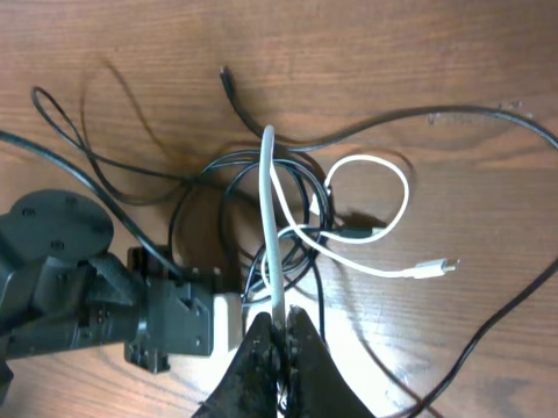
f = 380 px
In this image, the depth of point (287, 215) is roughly 15 in.
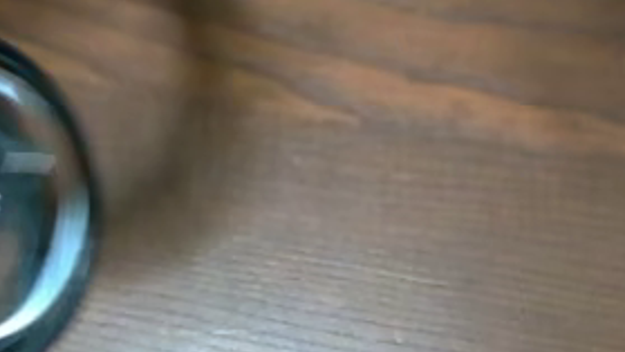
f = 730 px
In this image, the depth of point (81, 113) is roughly 12 in.
